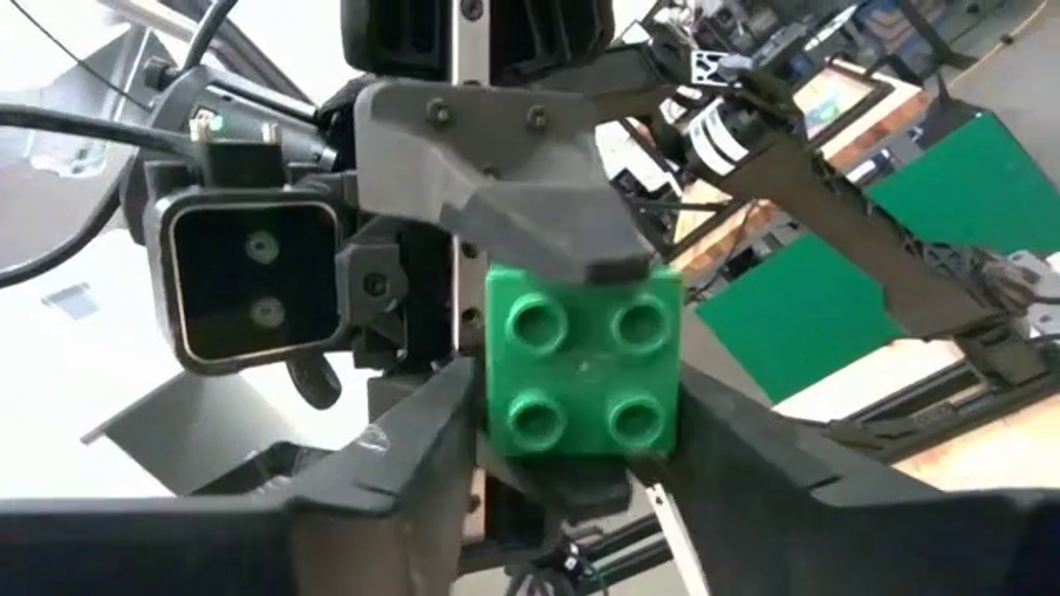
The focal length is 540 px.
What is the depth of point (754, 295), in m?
1.546
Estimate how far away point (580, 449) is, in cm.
9.0
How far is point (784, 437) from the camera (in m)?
0.072
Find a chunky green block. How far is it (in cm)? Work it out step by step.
Pixel: (583, 341)
Opposite edges: (487, 360), (678, 360)
Span in the image = 678 − 487 = 191 px
Actual span ≈ 3.1 cm
Distance = focal length × actual span ÷ span in the image = 540 × 3.1 ÷ 191 = 8.8 cm
